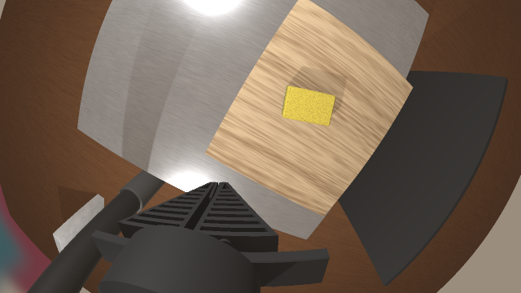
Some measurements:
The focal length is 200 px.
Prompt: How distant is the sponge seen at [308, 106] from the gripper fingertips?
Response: 0.306 metres

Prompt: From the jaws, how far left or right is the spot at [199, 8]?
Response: Left 0.111 metres

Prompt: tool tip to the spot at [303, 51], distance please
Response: 0.366 metres

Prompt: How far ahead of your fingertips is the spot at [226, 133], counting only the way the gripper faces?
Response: 0.314 metres

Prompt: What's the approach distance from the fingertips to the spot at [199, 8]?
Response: 0.315 metres

